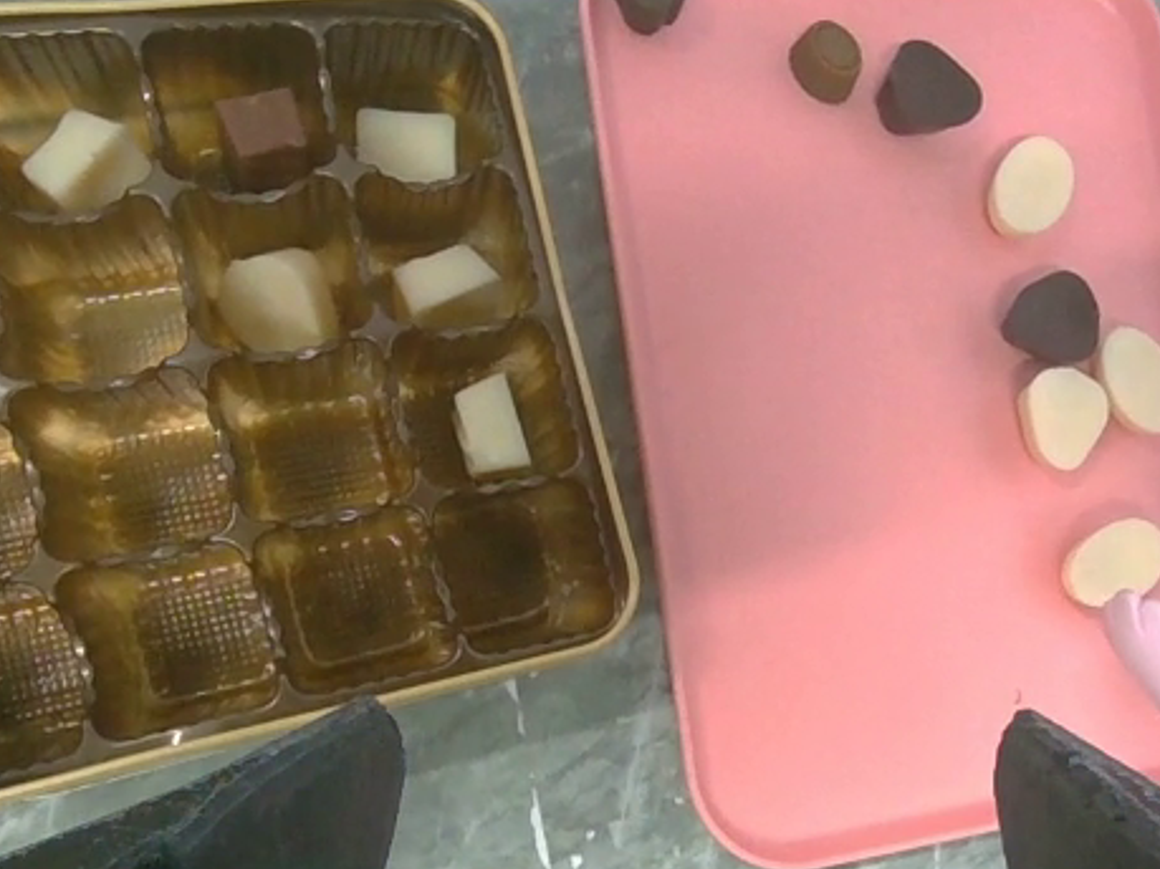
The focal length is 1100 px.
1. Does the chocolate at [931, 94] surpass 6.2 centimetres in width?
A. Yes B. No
B. No
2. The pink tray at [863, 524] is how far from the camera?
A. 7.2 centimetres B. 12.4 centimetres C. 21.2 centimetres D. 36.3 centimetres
D. 36.3 centimetres
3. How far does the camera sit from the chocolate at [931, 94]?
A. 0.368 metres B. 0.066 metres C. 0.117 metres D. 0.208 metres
A. 0.368 metres
